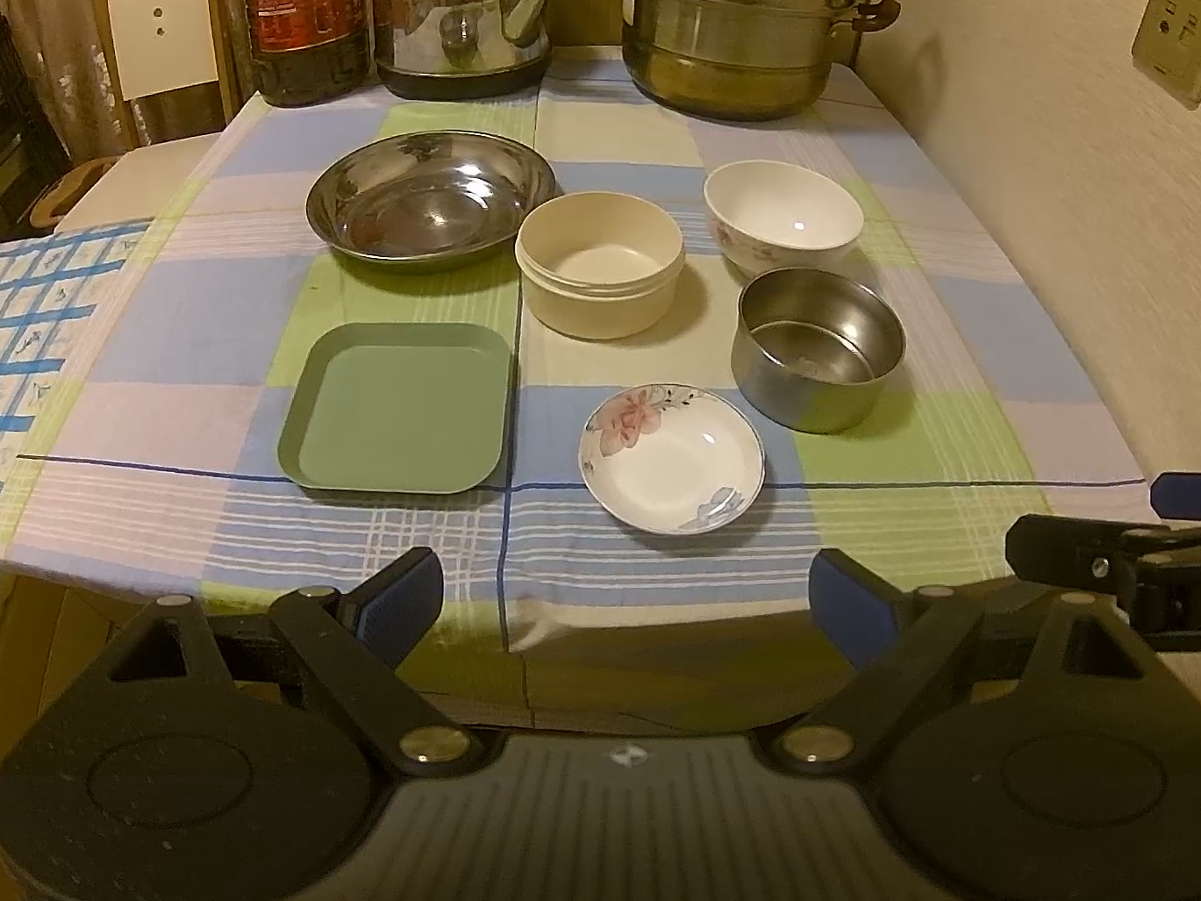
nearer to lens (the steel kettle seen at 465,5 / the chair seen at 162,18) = steel kettle
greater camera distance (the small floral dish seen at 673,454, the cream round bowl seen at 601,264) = cream round bowl
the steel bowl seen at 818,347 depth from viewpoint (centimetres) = 45.5
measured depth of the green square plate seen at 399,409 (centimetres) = 39.8
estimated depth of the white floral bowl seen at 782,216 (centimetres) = 50.6
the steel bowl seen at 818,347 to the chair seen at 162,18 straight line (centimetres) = 169.0
